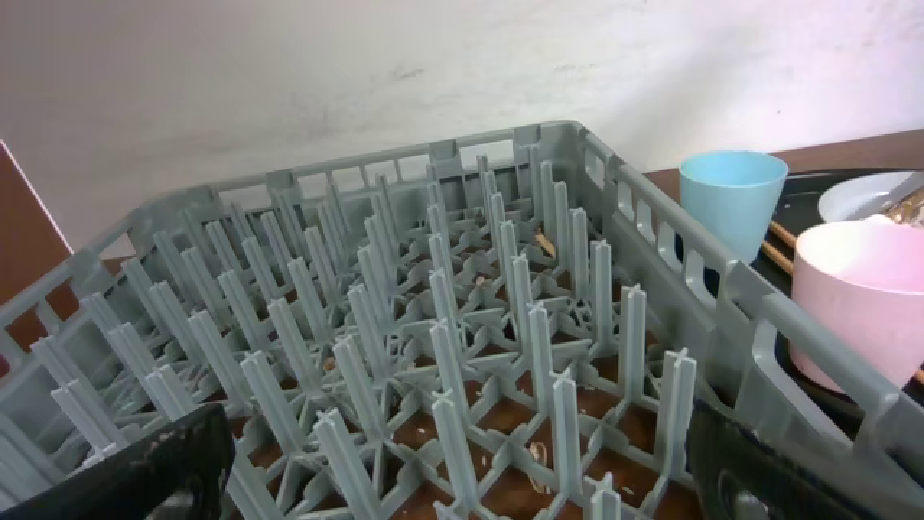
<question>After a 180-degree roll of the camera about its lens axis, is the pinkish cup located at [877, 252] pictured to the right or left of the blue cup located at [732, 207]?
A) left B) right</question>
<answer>A</answer>
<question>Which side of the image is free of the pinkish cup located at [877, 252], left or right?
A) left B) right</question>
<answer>A</answer>
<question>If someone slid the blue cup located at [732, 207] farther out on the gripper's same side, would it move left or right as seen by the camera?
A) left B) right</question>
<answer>B</answer>
